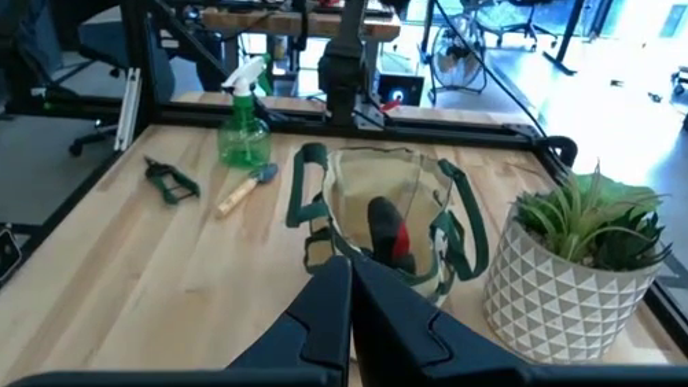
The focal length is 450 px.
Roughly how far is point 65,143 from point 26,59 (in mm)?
2077

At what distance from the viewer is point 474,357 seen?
0.062 metres

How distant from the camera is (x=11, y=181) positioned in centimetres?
216.3

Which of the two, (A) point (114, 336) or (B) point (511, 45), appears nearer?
(A) point (114, 336)

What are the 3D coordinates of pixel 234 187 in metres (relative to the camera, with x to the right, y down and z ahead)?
(-0.167, -0.009, 0.666)

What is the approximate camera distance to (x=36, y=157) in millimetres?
2395

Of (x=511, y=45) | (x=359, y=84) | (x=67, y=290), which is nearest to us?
(x=67, y=290)

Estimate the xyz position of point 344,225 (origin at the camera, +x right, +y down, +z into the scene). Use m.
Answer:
(-0.001, 0.039, 0.532)

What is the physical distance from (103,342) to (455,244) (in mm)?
341

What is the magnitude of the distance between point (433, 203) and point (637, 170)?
9.139 ft

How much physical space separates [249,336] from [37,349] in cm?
19.9

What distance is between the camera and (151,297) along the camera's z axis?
46.4cm

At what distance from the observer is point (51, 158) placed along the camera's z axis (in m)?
2.394

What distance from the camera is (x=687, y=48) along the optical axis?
13.183 feet

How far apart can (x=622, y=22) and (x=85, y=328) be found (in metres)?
4.767

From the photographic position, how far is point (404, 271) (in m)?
0.356

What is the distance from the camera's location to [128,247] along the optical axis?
0.526m

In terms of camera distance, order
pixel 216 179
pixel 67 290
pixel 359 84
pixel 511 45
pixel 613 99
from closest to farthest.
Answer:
pixel 67 290
pixel 216 179
pixel 359 84
pixel 613 99
pixel 511 45

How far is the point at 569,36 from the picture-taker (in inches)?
153.82

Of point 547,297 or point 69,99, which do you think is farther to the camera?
point 69,99

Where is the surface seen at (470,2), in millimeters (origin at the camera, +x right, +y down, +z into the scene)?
(1010, -1543, 3700)

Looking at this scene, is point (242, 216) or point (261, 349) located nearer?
point (261, 349)

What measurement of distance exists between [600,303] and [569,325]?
3.4 centimetres
